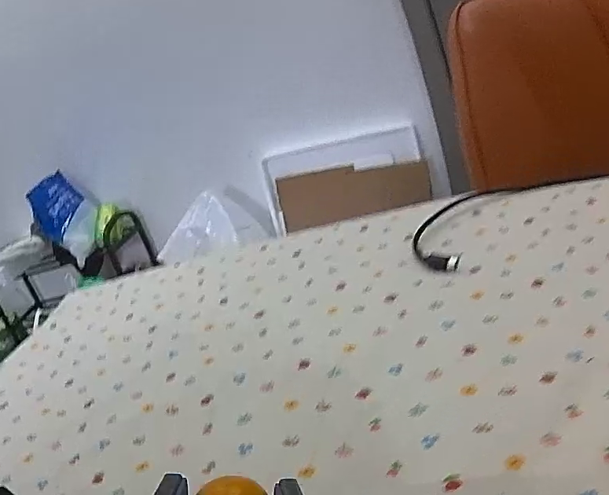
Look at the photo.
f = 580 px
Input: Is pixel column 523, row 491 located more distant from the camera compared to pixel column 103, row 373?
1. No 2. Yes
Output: 1.
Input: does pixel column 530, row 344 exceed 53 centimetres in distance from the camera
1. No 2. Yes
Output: 1.
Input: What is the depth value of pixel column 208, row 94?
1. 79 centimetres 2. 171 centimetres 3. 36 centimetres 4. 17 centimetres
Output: 2.
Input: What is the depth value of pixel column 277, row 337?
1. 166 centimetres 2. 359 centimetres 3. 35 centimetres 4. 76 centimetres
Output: 3.
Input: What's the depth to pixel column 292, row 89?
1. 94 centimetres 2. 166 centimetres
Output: 2.
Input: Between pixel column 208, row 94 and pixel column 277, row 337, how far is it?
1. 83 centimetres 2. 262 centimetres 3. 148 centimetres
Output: 3.
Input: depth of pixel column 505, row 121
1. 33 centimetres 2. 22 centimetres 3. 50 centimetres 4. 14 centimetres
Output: 3.
